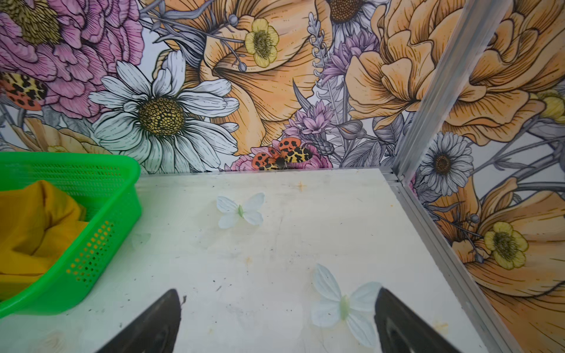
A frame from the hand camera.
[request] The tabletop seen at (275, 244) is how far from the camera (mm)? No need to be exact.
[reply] 351mm
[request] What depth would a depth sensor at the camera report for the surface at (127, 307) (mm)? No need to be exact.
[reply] 288mm
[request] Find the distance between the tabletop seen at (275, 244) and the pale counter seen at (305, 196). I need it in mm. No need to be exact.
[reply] 126mm
